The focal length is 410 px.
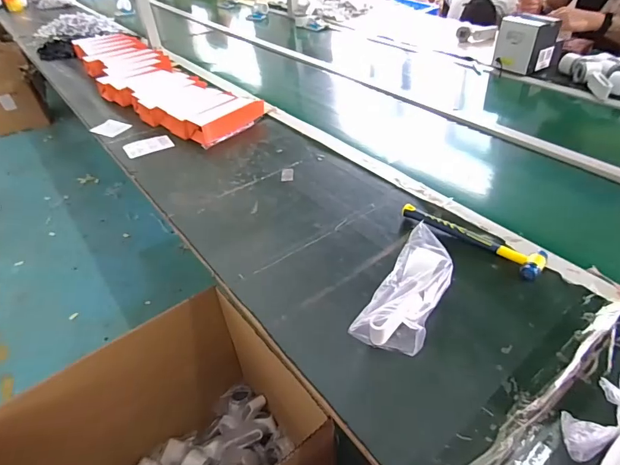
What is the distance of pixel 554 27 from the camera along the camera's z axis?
1.15 metres

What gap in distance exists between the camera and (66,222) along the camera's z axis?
206.4cm

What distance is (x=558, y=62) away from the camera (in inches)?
49.29

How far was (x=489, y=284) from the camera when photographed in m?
0.61

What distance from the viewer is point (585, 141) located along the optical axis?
5.063 ft

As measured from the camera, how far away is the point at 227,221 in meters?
0.78

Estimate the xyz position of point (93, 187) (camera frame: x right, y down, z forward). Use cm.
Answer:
(-119.0, -24.6, 226.9)

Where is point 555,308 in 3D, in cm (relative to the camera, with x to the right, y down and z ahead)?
(35.2, 10.9, 57.7)

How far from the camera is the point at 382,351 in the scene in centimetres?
54.7

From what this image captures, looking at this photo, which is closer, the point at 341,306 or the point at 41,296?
the point at 341,306

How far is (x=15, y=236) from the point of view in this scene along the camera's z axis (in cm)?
200.9

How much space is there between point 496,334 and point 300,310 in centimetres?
27.4

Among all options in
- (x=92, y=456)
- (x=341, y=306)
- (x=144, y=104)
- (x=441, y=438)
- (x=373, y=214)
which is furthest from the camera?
(x=144, y=104)

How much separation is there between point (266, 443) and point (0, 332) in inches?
51.58

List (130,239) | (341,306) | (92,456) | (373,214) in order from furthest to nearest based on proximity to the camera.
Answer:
(130,239) → (92,456) → (373,214) → (341,306)

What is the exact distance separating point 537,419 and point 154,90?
115.7 cm

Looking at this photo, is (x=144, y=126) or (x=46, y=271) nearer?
(x=144, y=126)

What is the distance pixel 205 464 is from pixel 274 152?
72.1cm

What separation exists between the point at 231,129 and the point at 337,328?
66.6 centimetres

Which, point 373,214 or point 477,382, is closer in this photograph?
point 477,382

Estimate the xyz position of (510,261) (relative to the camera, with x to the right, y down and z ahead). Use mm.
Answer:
(317, 46, 637)

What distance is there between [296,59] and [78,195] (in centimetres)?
139.8

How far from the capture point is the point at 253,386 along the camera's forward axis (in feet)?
3.38
